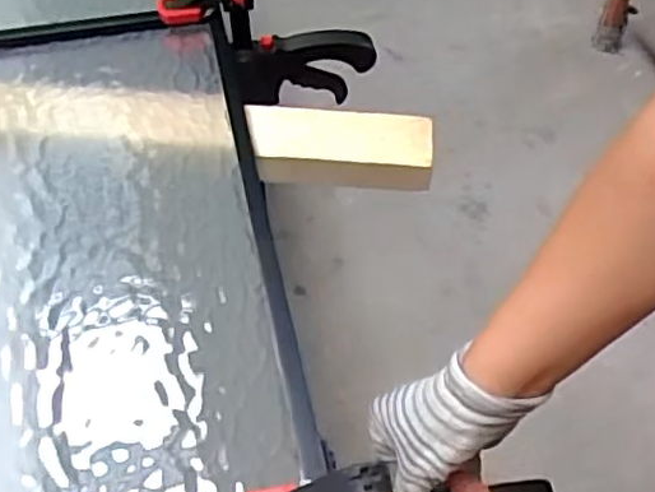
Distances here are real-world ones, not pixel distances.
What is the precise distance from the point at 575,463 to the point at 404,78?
995 millimetres

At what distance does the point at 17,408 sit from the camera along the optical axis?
19.81 inches

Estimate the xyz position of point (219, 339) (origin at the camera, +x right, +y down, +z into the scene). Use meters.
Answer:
(-0.072, 0.063, 0.532)

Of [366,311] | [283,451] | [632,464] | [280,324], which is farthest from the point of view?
[366,311]

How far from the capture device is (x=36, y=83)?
685mm

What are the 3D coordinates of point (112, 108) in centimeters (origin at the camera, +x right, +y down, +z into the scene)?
(-18.0, -11.6, 66.0)

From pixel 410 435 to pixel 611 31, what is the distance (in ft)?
5.39

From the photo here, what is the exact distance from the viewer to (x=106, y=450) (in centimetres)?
48.8

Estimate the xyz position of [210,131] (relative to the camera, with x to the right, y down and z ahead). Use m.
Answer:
(-0.096, -0.095, 0.644)

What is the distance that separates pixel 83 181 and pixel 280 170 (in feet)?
0.52

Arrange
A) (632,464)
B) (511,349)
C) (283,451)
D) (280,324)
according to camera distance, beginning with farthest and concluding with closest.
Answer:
(632,464) → (280,324) → (283,451) → (511,349)

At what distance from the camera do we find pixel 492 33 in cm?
196.2

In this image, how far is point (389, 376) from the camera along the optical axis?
149.9 cm

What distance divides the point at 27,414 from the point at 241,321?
0.14m

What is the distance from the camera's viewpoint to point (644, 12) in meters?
1.81

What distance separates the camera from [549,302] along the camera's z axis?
1.304 ft

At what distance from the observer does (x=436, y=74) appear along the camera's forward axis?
75.29 inches

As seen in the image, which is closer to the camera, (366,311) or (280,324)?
(280,324)

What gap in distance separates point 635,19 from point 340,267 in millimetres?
960

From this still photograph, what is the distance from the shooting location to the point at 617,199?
356mm

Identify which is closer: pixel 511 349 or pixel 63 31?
pixel 511 349

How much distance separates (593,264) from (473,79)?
5.310 ft

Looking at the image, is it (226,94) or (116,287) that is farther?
(226,94)
